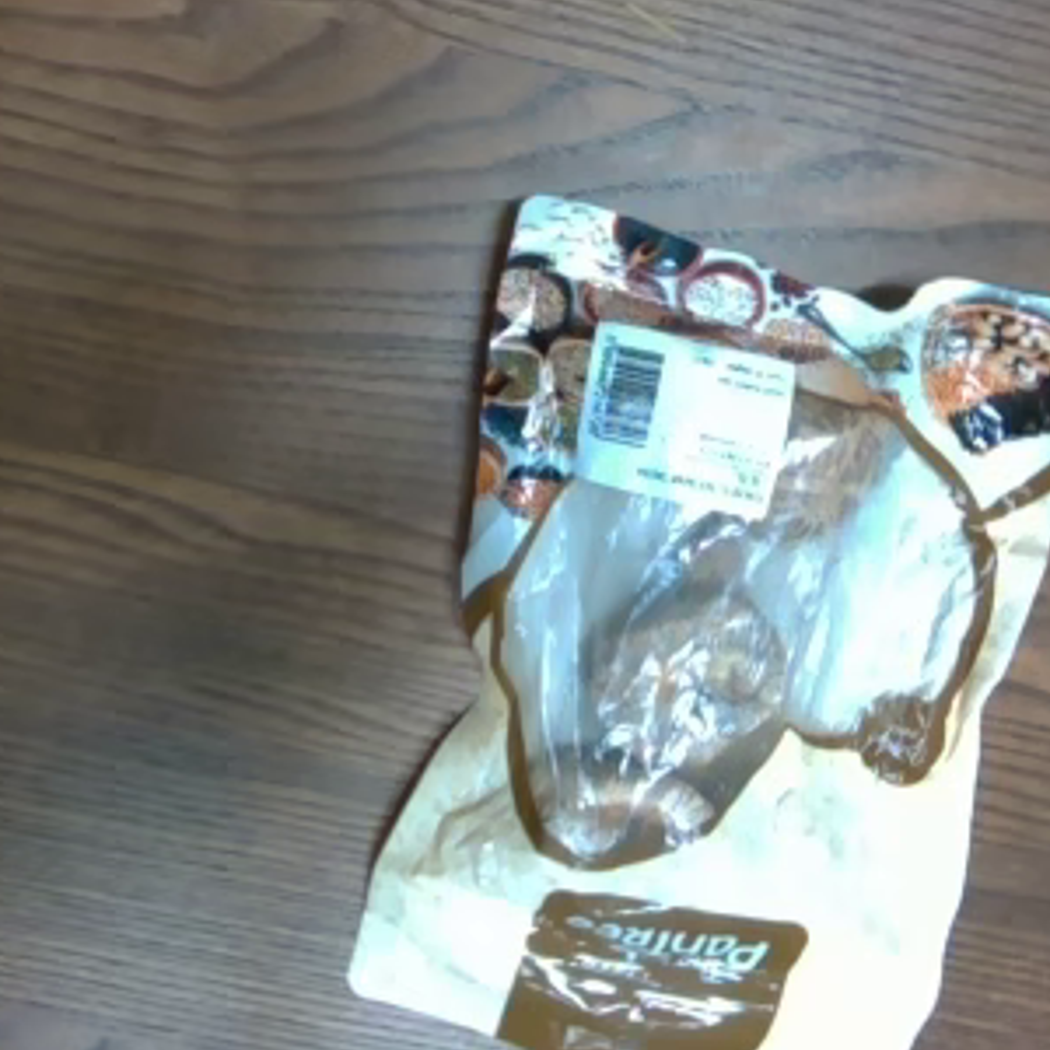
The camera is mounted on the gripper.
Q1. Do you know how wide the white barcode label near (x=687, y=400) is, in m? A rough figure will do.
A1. Close to 0.05 m.

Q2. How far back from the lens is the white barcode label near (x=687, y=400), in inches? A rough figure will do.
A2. 11 in from the camera.

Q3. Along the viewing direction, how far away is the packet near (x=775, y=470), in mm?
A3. 278 mm.

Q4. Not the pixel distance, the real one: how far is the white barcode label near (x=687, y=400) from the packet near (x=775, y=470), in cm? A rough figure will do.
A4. About 3 cm apart.

